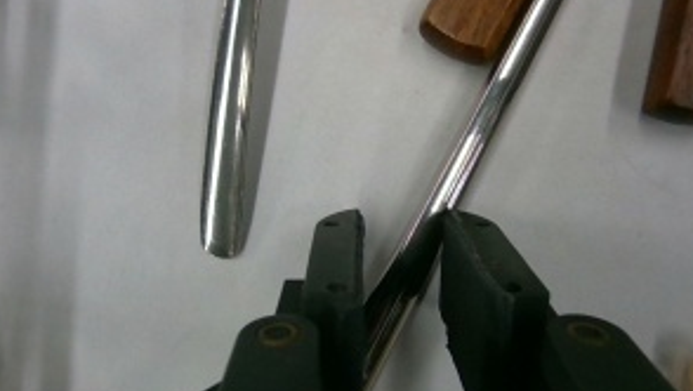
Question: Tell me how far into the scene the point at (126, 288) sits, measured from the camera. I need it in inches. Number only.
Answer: 4.7

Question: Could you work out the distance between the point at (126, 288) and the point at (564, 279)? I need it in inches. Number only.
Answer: 3.9

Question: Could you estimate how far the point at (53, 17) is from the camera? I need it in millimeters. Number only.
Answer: 122

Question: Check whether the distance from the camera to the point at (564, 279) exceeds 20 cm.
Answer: no

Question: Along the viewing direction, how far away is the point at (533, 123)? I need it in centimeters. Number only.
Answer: 10.8

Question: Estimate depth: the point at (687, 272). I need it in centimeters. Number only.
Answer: 10.4

